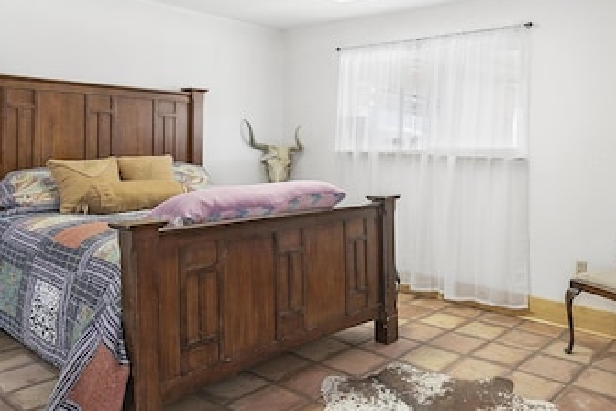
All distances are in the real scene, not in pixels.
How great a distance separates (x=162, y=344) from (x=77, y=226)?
3.21ft

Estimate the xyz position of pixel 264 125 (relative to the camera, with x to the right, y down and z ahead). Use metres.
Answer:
(-0.40, -0.80, 5.49)

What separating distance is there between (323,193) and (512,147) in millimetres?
1576

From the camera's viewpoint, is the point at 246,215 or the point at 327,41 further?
the point at 327,41

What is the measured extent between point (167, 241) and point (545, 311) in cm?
269

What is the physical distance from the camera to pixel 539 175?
371 cm

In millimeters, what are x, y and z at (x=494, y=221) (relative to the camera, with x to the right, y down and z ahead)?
(1391, 119, 3981)

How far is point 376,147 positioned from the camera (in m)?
4.71

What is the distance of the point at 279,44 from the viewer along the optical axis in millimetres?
5471

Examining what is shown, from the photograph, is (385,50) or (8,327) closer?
(8,327)

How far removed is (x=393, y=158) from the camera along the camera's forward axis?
4.64 metres

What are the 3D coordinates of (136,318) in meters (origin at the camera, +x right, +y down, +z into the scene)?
(-0.64, 0.42, 2.37)

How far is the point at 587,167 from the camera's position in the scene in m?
3.46

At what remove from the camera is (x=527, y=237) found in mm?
3827

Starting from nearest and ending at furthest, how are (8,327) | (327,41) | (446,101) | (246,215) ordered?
(246,215), (8,327), (446,101), (327,41)

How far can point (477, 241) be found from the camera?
13.4 feet

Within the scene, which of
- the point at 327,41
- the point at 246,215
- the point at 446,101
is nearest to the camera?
the point at 246,215

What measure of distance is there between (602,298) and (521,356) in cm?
62

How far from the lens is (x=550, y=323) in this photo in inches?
148

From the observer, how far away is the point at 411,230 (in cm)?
454

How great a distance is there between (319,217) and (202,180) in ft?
5.56

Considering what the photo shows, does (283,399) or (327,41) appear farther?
(327,41)

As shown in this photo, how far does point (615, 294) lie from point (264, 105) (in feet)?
11.9
